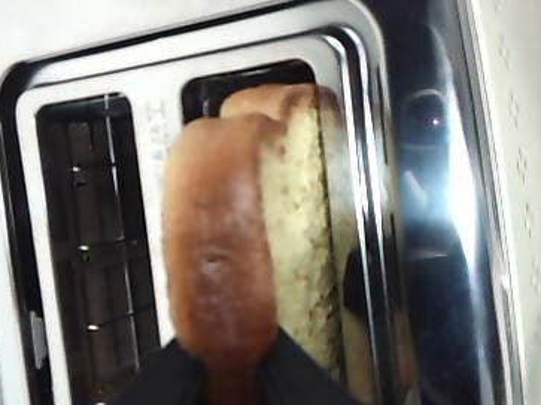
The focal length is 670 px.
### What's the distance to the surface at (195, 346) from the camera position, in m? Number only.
0.108

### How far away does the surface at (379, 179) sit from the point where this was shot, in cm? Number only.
14.5

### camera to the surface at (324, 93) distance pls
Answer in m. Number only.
0.150

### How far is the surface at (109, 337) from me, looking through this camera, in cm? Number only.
22.1

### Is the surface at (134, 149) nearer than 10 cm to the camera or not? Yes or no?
No

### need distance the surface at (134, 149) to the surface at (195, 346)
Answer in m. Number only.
0.134

